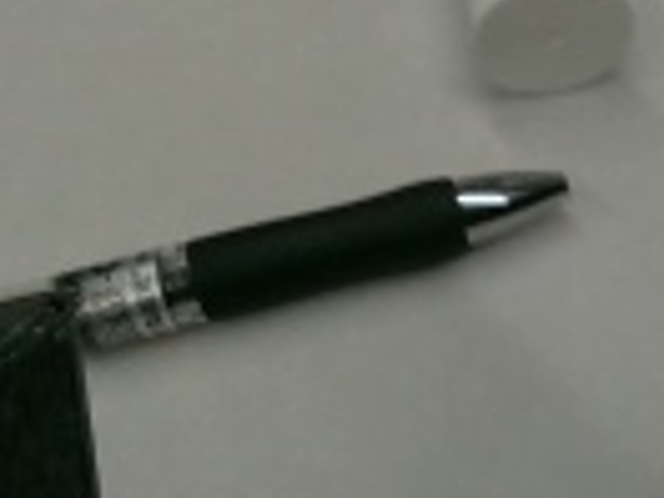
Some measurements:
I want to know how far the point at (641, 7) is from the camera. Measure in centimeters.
Somewhere near 17.6 centimeters.
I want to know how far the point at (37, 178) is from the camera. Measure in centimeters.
Somewhere near 18.3 centimeters.
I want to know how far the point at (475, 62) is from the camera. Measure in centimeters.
Somewhere near 17.7 centimeters.
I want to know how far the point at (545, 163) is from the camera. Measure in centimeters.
Somewhere near 16.4 centimeters.
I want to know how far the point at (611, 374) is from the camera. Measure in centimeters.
Somewhere near 14.4 centimeters.
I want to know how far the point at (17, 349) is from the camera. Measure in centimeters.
Somewhere near 8.4 centimeters.
